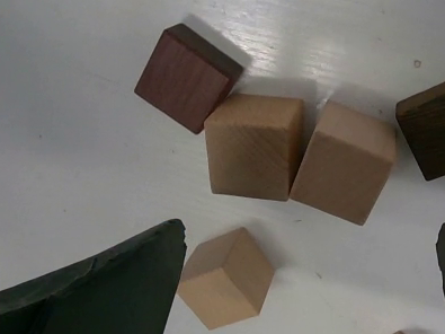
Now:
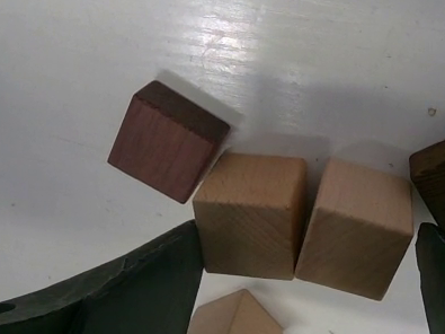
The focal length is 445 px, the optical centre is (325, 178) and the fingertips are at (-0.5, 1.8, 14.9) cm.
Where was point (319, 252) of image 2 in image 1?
[313, 174]
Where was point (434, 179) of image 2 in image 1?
[415, 119]
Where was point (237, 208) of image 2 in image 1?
[242, 129]
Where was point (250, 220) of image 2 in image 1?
[253, 141]
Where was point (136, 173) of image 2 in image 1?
[159, 103]
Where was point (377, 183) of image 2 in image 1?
[368, 122]
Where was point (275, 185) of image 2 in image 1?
[276, 115]
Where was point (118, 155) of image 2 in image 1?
[145, 85]
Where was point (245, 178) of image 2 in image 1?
[250, 110]
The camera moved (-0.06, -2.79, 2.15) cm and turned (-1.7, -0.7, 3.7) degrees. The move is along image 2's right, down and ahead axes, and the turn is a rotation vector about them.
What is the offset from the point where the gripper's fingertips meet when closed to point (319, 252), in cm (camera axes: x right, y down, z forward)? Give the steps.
Match in image 1: (313, 174)
Lens distortion: small
With the camera's turn undone = (313, 174) rotated by (1.7, 0.7, -3.7) degrees = (318, 161)
Disparity in y = 161 - 252 = -91 px
Pixels from centre = 161 - 178 = -17 px
Depth = (focal length * move down - pixels from centre * move ahead) / disparity = (445 * (-2.79) - (-17) * 2.15) / (-91) = (-1241.55 - (-36.55)) / (-91) = -1205 / (-91) = 13.2 cm
Right of the camera = (x - centre x) * depth / focal length = (319 - 325) * 13.2 / 445 = -0.2 cm
Down from the camera = (y - centre y) * depth / focal length = (252 - 178) * 13.2 / 445 = 2.2 cm
From the fingertips = (right, down, depth) - fingertips = (-0.2, 2.2, 13.2) - (-0.5, 1.8, 14.9) = (0.3, 0.4, -1.7) cm
Between the fingers? maybe
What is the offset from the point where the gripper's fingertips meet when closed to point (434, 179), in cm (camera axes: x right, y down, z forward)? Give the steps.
Match in image 1: (415, 119)
Lens distortion: small
With the camera's turn undone = (415, 119) rotated by (1.7, 0.7, -3.7) degrees = (417, 99)
Disparity in y = 99 - 179 = -80 px
Pixels from centre = 99 - 178 = -79 px
Depth = (focal length * move down - pixels from centre * move ahead) / disparity = (445 * (-2.79) - (-79) * 2.15) / (-80) = (-1241.55 - (-169.85)) / (-80) = -1071.7 / (-80) = 13.4 cm
Right of the camera = (x - centre x) * depth / focal length = (434 - 325) * 13.4 / 445 = 3.3 cm
Down from the camera = (y - centre y) * depth / focal length = (179 - 178) * 13.4 / 445 = 0.0 cm
From the fingertips = (right, down, depth) - fingertips = (3.3, 0.0, 13.4) - (-0.5, 1.8, 14.9) = (3.8, -1.8, -1.5) cm
Between the fingers? no
